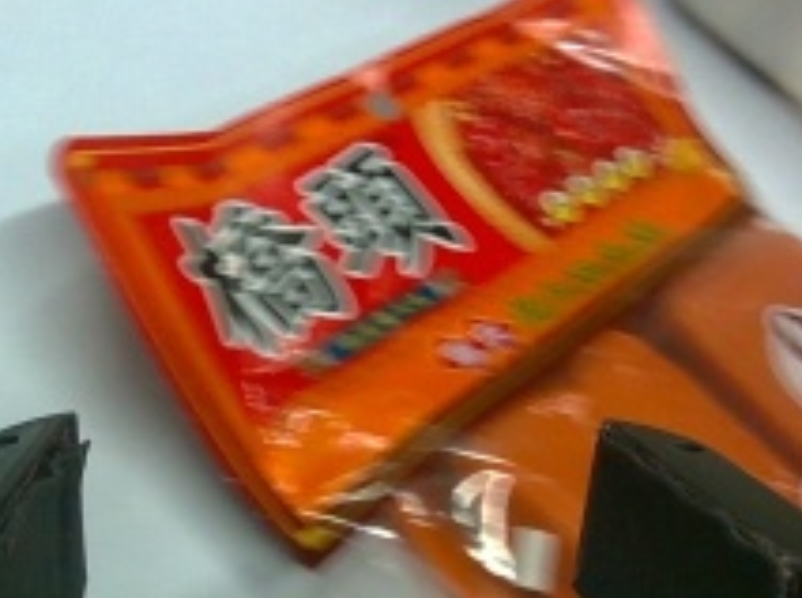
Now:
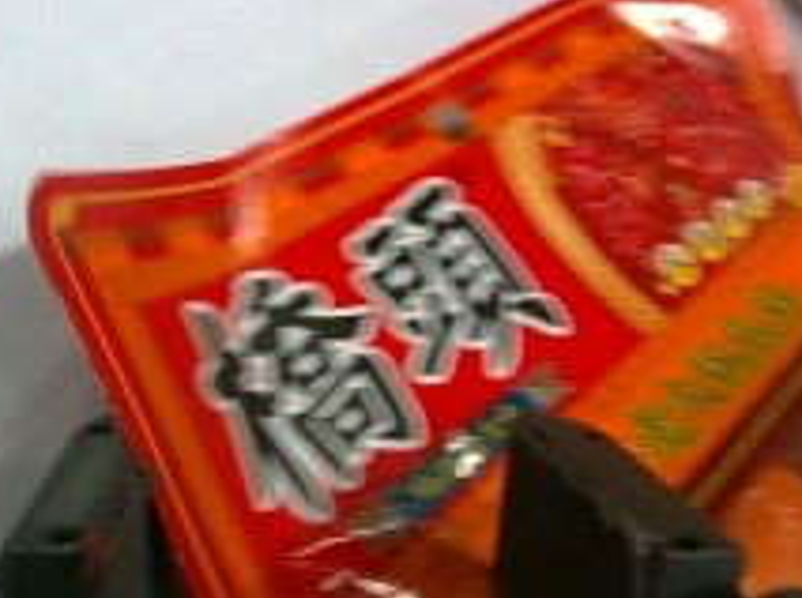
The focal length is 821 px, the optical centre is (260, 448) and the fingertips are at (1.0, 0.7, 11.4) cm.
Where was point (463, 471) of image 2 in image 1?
[381, 334]
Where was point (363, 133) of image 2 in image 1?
[313, 112]
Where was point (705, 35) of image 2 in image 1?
[597, 44]
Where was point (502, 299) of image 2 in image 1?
[416, 224]
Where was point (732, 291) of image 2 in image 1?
[604, 224]
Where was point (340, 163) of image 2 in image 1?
[294, 131]
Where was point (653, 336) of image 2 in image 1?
[535, 253]
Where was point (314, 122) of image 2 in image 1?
[277, 105]
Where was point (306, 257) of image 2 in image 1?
[268, 192]
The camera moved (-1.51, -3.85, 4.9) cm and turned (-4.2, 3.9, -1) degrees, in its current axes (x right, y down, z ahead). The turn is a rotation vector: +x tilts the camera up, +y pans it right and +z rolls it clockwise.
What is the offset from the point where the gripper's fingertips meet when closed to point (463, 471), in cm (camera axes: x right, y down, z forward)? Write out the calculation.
In image 1: (381, 334)
Lens distortion: small
Without the rotation = (381, 334) rotated by (4.2, -3.9, 1) degrees = (328, 275)
Parallax in y = 275 - 471 = -196 px
Pixels from centre = 275 - 448 = -173 px
Depth = (focal length × move down - pixels from centre × move ahead) / parallax = (821 × (-3.85) - (-173) × 4.9) / (-196) = (-3160.85 - (-847.7)) / (-196) = -2313.15 / (-196) = 11.8 cm
Right of the camera = (x - centre x) × depth / focal length = (463 - 260) × 11.8 / 821 = 2.9 cm
Down from the camera = (y - centre y) × depth / focal length = (471 - 448) × 11.8 / 821 = 0.3 cm
From the fingertips = (right, down, depth) - fingertips = (2.9, 0.3, 11.8) - (1.0, 0.7, 11.4) = (1.9, -0.4, 0.4) cm
Would the fingertips close on that exact spot? maybe
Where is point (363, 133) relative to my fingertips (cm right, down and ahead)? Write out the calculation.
In image 1: (313, 112)
Lens distortion: small
Without the rotation = (313, 112) rotated by (4.2, -3.9, 1) degrees = (264, 41)
Parallax in x = 264 - 363 = -99 px
Pixels from centre = 264 - 260 = 4 px
Depth = (focal length × move right - pixels from centre × move ahead) / parallax = (821 × (-1.51) - 4 × 4.9) / (-99) = (-1239.71 - 19.6) / (-99) = -1259.31 / (-99) = 12.7 cm
Right of the camera = (x - centre x) × depth / focal length = (363 - 260) × 12.7 / 821 = 1.6 cm
Down from the camera = (y - centre y) × depth / focal length = (133 - 448) × 12.7 / 821 = -4.9 cm
From the fingertips = (right, down, depth) - fingertips = (1.6, -4.9, 12.7) - (1.0, 0.7, 11.4) = (0.6, -5.6, 1.3) cm
Would the fingertips close on that exact spot? no
